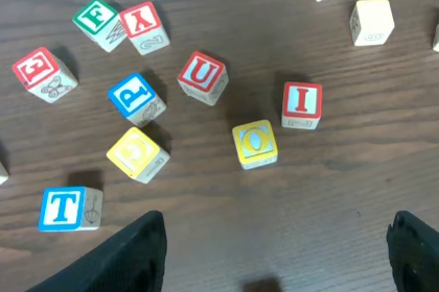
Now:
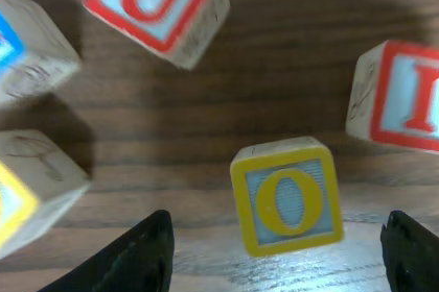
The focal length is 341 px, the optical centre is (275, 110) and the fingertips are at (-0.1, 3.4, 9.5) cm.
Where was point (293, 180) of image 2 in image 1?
[256, 133]
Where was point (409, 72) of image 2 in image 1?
[296, 91]
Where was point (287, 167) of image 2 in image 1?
[253, 128]
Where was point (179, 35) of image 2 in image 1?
[211, 86]
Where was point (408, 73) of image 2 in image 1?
[295, 91]
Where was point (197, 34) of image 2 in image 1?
[217, 88]
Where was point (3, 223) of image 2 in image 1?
[145, 159]
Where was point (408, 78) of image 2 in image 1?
[295, 93]
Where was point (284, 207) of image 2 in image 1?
[253, 143]
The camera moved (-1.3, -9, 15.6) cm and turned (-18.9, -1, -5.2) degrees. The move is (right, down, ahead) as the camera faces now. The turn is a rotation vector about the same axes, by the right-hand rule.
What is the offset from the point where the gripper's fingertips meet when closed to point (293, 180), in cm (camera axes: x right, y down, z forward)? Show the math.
Same point in image 1: (256, 133)
Lens distortion: small
Corrected for the turn = (256, 133) rotated by (18.9, 1, 5.2) degrees = (265, 17)
Disparity in y = 17 - 180 = -163 px
Pixels from centre = 17 - 110 = -93 px
Depth = (focal length × move down - pixels from centre × move ahead) / disparity = (341 × (-9) - (-93) × 15.6) / (-163) = (-3069 - (-1450.8)) / (-163) = -1618.2 / (-163) = 9.9 cm
Right of the camera = (x - centre x) × depth / focal length = (293 - 275) × 9.9 / 341 = 0.5 cm
Down from the camera = (y - centre y) × depth / focal length = (180 - 110) × 9.9 / 341 = 2.0 cm
From the fingertips = (right, down, depth) - fingertips = (0.5, 2.0, 9.9) - (-0.1, 3.4, 9.5) = (0.6, -1.4, 0.4) cm
Would closing now pinch that exact spot? maybe
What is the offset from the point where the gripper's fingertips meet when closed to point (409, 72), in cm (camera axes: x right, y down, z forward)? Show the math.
Same point in image 1: (296, 91)
Lens distortion: small
Corrected for the turn = (296, 91) rotated by (18.9, 1, 5.2) degrees = (311, -26)
Disparity in x = 311 - 409 = -98 px
Pixels from centre = 311 - 275 = 36 px
Depth = (focal length × move right - pixels from centre × move ahead) / disparity = (341 × (-1.3) - 36 × 15.6) / (-98) = (-443.3 - 561.6) / (-98) = -1004.9 / (-98) = 10.3 cm
Right of the camera = (x - centre x) × depth / focal length = (409 - 275) × 10.3 / 341 = 4.0 cm
Down from the camera = (y - centre y) × depth / focal length = (72 - 110) × 10.3 / 341 = -1.1 cm
From the fingertips = (right, down, depth) - fingertips = (4.0, -1.1, 10.3) - (-0.1, 3.4, 9.5) = (4.1, -4.5, 0.8) cm
Would closing now pinch that exact spot? no
